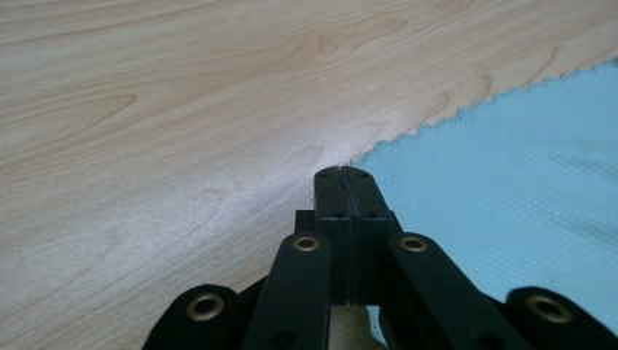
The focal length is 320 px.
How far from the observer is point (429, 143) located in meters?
0.162

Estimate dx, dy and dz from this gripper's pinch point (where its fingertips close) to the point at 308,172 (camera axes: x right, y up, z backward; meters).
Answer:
(-0.010, 0.009, -0.033)

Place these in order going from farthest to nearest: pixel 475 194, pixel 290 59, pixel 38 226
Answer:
pixel 290 59
pixel 475 194
pixel 38 226

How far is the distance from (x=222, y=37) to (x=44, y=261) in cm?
13.2

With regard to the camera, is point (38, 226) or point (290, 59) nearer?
point (38, 226)

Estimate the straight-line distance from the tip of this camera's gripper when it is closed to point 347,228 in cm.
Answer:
3.2

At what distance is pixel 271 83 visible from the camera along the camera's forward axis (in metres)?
0.164

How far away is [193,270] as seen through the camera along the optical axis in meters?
0.122

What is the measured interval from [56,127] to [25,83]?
1.18 inches

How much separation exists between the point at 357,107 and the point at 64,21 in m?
0.159

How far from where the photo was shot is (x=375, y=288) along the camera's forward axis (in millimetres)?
83

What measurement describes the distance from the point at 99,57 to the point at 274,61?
87mm

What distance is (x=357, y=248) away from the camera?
0.270 feet

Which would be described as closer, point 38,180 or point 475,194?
point 38,180

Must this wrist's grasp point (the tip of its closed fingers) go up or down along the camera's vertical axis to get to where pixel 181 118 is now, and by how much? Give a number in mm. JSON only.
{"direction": "up", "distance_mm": 34}

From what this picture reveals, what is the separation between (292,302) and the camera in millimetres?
55

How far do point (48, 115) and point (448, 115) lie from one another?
19.5 cm

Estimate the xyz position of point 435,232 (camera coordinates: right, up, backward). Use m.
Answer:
(0.056, -0.025, -0.141)

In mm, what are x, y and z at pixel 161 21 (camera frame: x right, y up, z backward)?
(-81, 85, -173)

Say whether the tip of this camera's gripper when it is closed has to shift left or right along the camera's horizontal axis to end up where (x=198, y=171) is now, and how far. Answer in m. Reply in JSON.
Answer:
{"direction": "left", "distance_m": 0.058}

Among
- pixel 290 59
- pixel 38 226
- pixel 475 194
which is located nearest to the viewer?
pixel 38 226

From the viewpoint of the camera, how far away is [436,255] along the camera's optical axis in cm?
6.8

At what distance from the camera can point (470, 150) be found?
16.3 cm

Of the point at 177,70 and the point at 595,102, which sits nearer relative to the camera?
the point at 177,70

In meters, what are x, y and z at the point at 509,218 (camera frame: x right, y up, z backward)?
(0.095, -0.020, -0.150)

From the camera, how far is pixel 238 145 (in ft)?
0.483

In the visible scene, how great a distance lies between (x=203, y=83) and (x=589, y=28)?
10.40 inches
